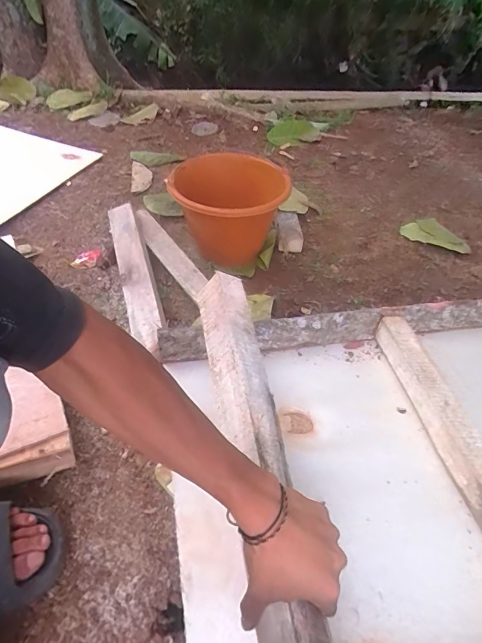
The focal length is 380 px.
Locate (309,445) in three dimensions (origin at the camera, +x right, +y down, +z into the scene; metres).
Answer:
(0.099, 0.181, 0.557)

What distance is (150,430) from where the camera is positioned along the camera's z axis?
0.980ft

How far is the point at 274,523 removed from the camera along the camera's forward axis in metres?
0.32

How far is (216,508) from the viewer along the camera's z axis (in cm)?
48.9

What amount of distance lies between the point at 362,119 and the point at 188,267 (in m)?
1.22

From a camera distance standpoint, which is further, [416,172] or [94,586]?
[416,172]

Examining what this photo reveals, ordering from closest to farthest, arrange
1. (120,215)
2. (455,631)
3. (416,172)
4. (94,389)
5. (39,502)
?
1. (94,389)
2. (455,631)
3. (39,502)
4. (120,215)
5. (416,172)

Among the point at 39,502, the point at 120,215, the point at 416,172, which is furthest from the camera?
the point at 416,172

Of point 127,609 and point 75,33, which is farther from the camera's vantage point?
point 75,33

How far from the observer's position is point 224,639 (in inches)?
16.34

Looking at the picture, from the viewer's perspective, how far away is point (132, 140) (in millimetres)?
1334

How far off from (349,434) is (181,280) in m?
0.44

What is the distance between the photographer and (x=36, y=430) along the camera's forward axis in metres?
0.52

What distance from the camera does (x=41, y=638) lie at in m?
0.43

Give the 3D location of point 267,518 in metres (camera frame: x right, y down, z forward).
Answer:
(0.022, 0.166, 0.322)

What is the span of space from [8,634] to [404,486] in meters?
0.51

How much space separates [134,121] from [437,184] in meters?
1.08

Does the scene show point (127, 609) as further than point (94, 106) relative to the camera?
No

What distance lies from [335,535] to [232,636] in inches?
7.18

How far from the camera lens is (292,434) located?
0.57 metres

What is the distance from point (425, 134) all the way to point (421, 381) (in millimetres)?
1210

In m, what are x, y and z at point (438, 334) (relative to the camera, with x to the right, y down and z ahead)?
(0.371, 0.025, 0.718)

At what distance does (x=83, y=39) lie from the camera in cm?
150.5
